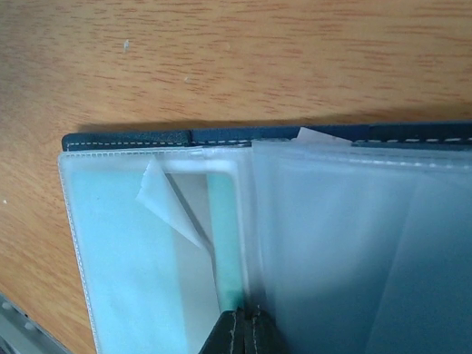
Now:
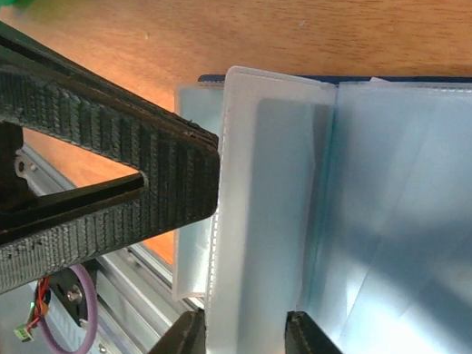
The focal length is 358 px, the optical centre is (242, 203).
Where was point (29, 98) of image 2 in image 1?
moved
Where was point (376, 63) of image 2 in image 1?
[219, 94]
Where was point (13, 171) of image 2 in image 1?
moved
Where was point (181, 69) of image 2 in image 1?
[14, 108]
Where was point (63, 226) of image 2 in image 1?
moved
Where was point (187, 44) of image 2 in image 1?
[13, 75]
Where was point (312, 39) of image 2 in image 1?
[142, 65]
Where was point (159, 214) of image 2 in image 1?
moved
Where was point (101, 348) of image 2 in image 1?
out of view
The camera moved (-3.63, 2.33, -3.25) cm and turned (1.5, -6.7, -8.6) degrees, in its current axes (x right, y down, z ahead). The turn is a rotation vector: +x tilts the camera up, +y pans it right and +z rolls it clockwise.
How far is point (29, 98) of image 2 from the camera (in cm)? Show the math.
In image 1: it moved, so can't triangulate
Depth by eye: about 6.2 cm
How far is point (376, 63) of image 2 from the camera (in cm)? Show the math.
In image 1: (219, 94)
Lens distortion: small
Corrected for the turn = (219, 94) rotated by (-1.5, 6.7, 8.6) degrees = (277, 105)
Shift in x = 277 - 376 = -99 px
Pixels from centre = 277 - 242 = 35 px
Depth = (focal length * move right - pixels from centre * move ahead) / shift = (358 * (-3.63) - 35 * (-3.25)) / (-99) = (-1299.54 - (-113.75)) / (-99) = -1185.79 / (-99) = 12.0 cm
